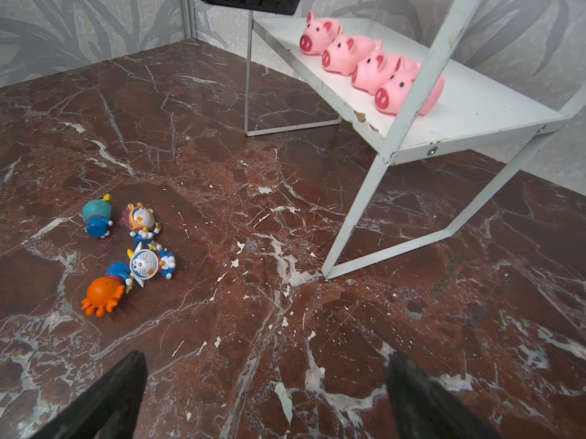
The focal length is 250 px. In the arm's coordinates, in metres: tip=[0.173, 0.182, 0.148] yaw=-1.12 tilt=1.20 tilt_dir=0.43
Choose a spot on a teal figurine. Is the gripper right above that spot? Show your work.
Teal figurine: pixel (97, 209)
Spot straight below the gripper: (249, 413)
Error right in the image ≈ -0.182 m
Error up in the image ≈ 0.176 m
Image right, in the arm's axes = (cos(yaw), sin(yaw)) = (cos(-1.12), sin(-1.12)) = (0.436, -0.900)
Image up, in the arm's axes = (-sin(yaw), cos(yaw)) = (0.900, 0.436)
Move = error right * image right + error up * image up = -0.182 * (0.436, -0.900) + 0.176 * (0.900, 0.436) = (0.079, 0.241) m
New position = tip + move = (0.173, 0.182) + (0.079, 0.241) = (0.252, 0.423) m
Length of the move = sqrt(0.079^2 + 0.241^2) = 0.254 m
Lined up (within 0.02 m)? 0.254 >= 0.02, so no
